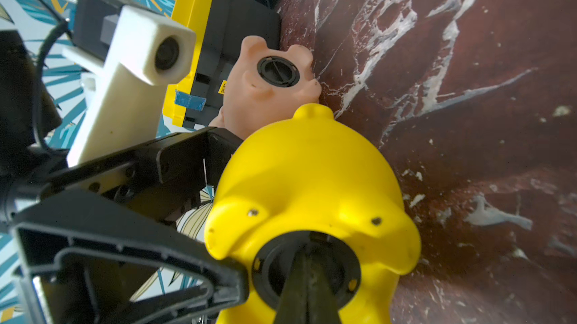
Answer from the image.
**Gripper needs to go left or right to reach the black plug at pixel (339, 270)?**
Right.

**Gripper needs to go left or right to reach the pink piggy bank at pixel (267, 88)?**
Left.

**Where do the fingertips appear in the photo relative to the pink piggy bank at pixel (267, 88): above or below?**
Below.

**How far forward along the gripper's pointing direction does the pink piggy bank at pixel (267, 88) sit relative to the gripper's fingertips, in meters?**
About 0.138 meters.

